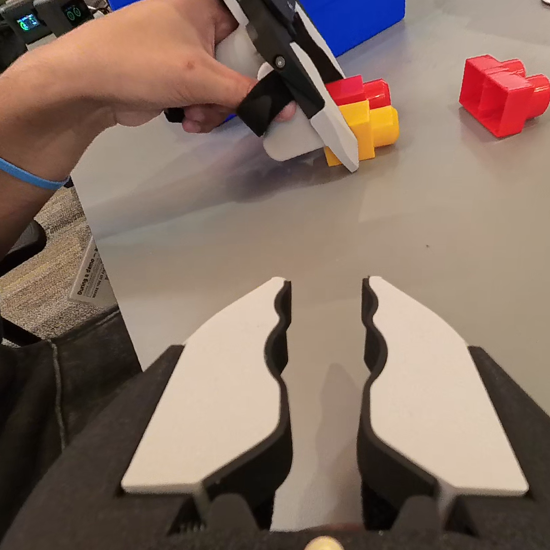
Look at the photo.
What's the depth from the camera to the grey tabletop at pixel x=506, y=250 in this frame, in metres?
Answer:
0.194 m
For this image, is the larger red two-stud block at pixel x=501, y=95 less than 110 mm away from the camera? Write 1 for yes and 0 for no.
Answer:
0
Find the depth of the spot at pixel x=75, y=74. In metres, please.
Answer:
0.262 m
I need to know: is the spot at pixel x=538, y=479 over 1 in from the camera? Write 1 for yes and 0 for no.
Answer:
1
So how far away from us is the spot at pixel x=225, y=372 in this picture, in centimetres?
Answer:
8.6 cm
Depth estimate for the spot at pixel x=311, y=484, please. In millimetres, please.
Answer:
154 mm
